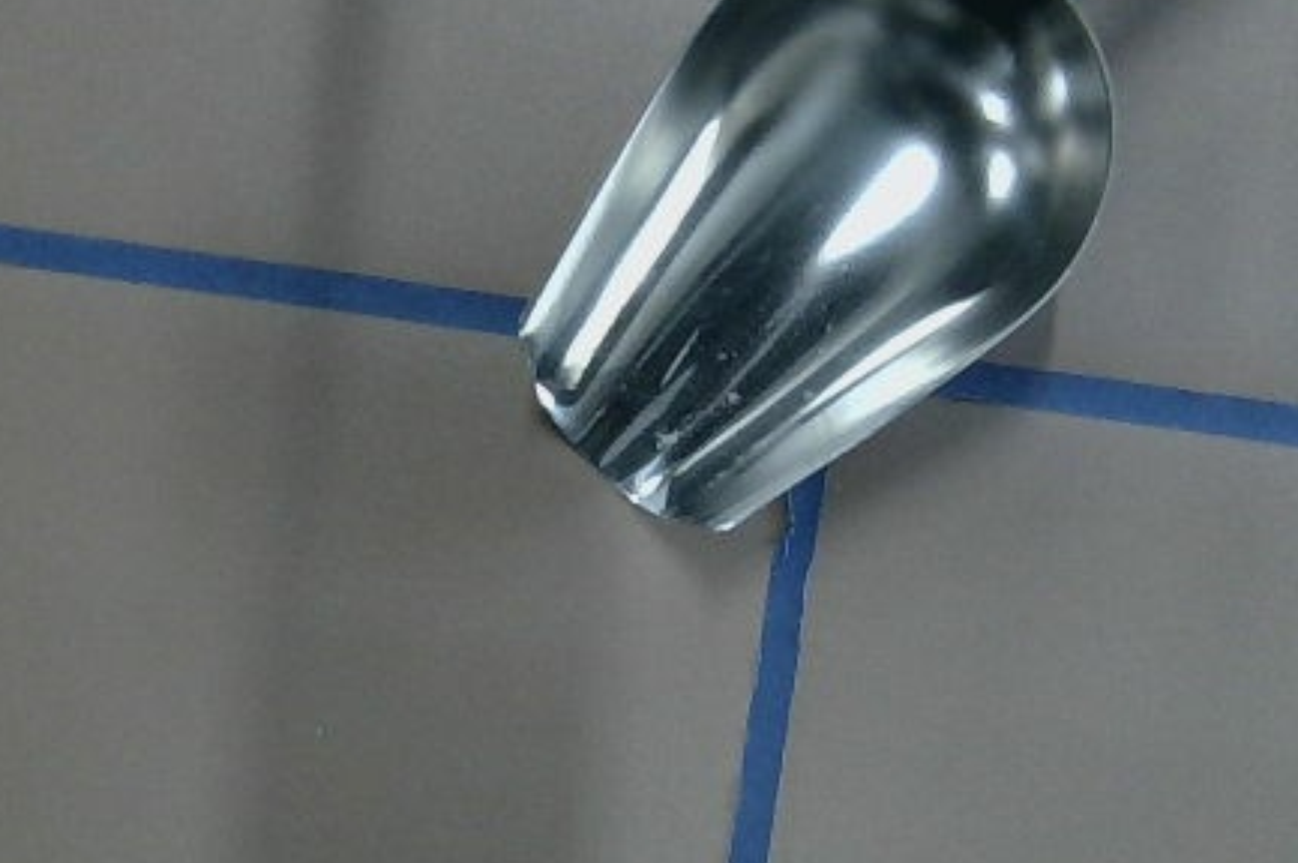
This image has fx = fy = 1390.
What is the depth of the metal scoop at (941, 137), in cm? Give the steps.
Physical size ≈ 9.3 cm
Edges: (719, 5), (1090, 225)
Size in pixels = √((1090 - 719)² + (225 - 5)²) = 431 px
Distance from the camera = focal length · physical size / size in pixels = 1390 · 9.3 / 431 = 30.0 cm
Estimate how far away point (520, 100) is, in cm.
34.6
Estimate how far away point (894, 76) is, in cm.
31.1
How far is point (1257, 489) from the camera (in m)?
0.334
